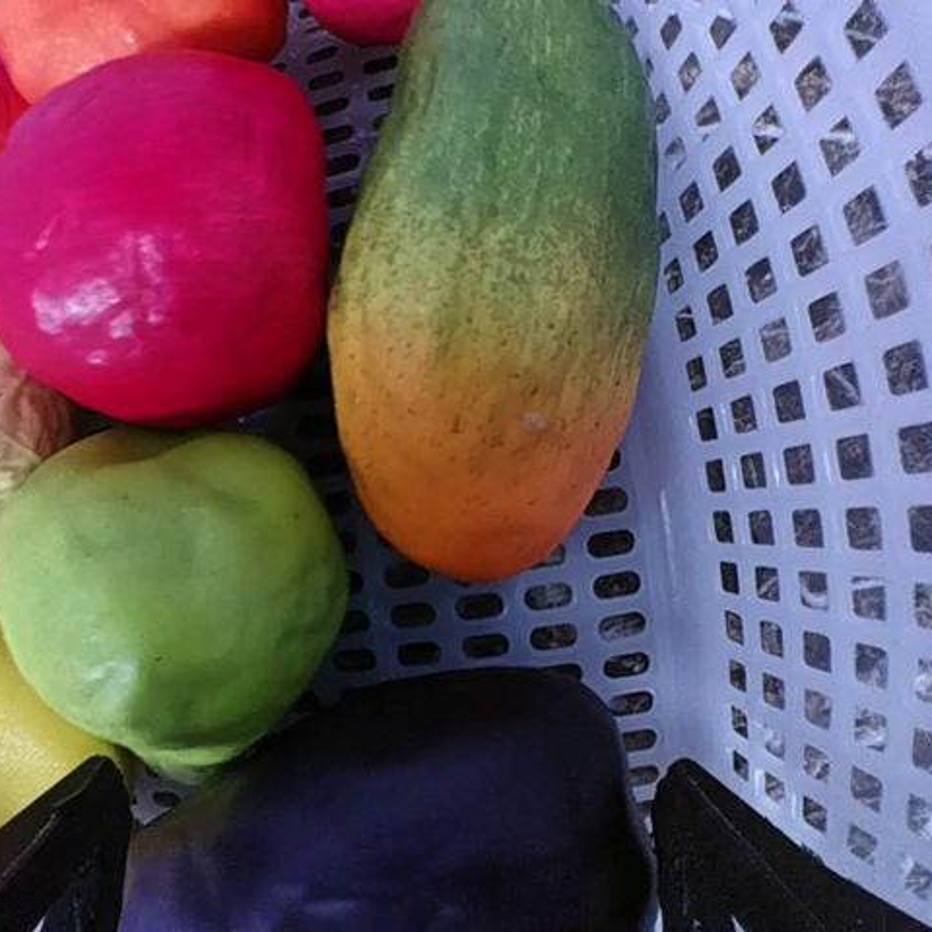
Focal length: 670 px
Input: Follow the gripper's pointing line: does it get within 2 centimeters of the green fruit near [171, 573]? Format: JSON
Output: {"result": false}
